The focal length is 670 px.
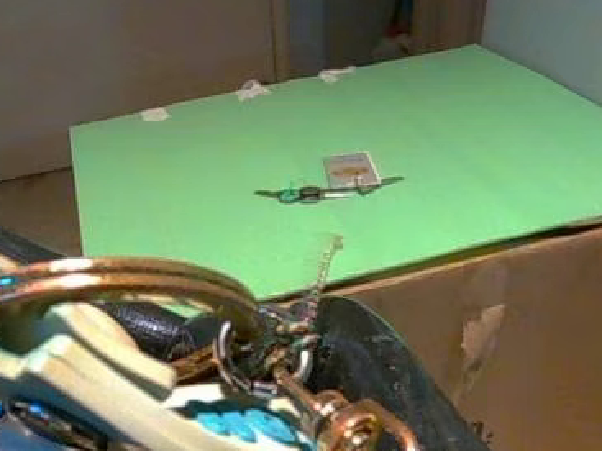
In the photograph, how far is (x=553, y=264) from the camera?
1.976 ft

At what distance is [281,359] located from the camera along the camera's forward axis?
0.239 ft

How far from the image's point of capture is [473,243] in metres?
0.599

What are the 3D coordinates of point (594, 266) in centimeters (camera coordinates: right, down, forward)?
(26.0, 3.7, 62.1)

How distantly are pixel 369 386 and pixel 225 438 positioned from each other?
0.017m

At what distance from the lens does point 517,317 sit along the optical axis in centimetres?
62.3

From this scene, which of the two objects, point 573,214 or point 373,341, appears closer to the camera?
point 373,341

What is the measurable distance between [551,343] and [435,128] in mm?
277

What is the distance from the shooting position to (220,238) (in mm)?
631

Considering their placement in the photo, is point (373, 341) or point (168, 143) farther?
point (168, 143)

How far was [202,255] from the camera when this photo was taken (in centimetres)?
61.2

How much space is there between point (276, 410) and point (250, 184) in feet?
2.154

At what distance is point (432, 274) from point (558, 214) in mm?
145

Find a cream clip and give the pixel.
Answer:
[68,359]

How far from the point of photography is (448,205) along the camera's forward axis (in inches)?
25.66

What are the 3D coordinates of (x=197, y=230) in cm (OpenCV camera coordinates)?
(-10.3, 0.4, 64.8)

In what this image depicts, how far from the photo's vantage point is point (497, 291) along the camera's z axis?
0.597m

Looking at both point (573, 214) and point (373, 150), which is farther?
point (373, 150)
